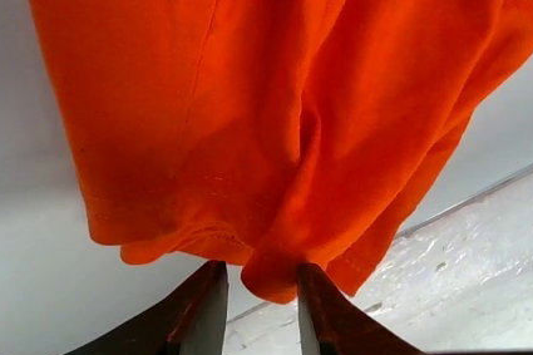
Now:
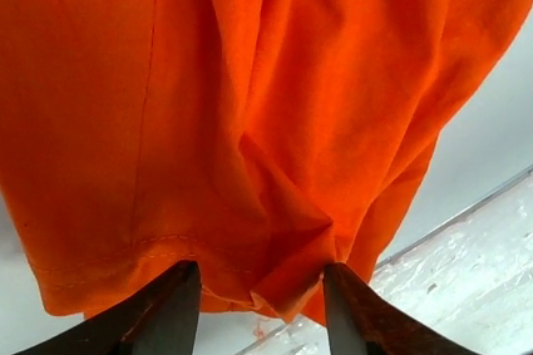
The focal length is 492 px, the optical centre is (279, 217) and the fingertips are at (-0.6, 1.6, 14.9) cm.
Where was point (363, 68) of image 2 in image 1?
[417, 30]
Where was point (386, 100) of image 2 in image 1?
[436, 66]
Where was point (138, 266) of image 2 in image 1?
[178, 203]
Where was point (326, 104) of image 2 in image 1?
[377, 63]
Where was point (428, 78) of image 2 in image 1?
[482, 47]
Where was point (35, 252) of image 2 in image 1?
[88, 179]
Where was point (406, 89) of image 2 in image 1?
[459, 56]
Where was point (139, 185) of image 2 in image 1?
[189, 122]
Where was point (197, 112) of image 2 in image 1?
[254, 52]
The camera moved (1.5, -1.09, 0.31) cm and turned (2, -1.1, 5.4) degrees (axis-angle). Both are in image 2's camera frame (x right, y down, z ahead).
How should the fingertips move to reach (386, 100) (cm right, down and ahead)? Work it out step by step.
Same point in image 1: (436, 66)
Lens distortion: small
With the camera's turn undone = (436, 66) rotated by (-2, 1.1, -5.4) degrees = (431, 69)
Parallax in x = 431 - 386 = 45 px
Pixels from centre = 431 - 279 = 152 px
Depth = (focal length · move right - pixels from centre · move ahead) / parallax = (492 · 1.5 - 152 · 0.31) / 45 = (738 - 47.12) / 45 = 690.88 / 45 = 15.4 cm
Right of the camera = (x - centre x) · depth / focal length = (386 - 279) · 15.4 / 492 = 3.3 cm
Down from the camera = (y - centre y) · depth / focal length = (100 - 217) · 15.4 / 492 = -3.7 cm
Offset = (right, down, depth) - fingertips = (3.3, -3.7, 15.4) - (-0.6, 1.6, 14.9) = (3.9, -5.3, 0.5) cm
Between the fingers? no
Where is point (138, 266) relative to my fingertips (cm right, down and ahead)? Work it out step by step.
Same point in image 1: (178, 203)
Lens distortion: small
With the camera's turn undone = (178, 203) rotated by (-2, 1.1, -5.4) degrees = (188, 229)
Parallax in x = 188 - 138 = 50 px
Pixels from centre = 188 - 279 = -91 px
Depth = (focal length · move right - pixels from centre · move ahead) / parallax = (492 · 1.5 - (-91) · 0.31) / 50 = (738 - (-28.21)) / 50 = 766.21 / 50 = 15.3 cm
Right of the camera = (x - centre x) · depth / focal length = (138 - 279) · 15.3 / 492 = -4.4 cm
Down from the camera = (y - centre y) · depth / focal length = (266 - 217) · 15.3 / 492 = 1.5 cm
Offset = (right, down, depth) - fingertips = (-4.4, 1.5, 15.3) - (-0.6, 1.6, 14.9) = (-3.8, -0.1, 0.4) cm
Between the fingers? maybe
